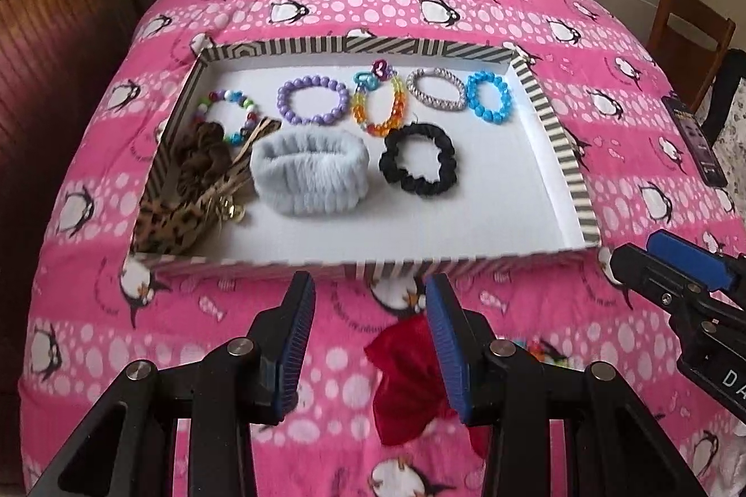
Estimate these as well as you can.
The black scrunchie measures 60 millimetres across.
The distance between the lens and the black scrunchie is 257 millimetres.
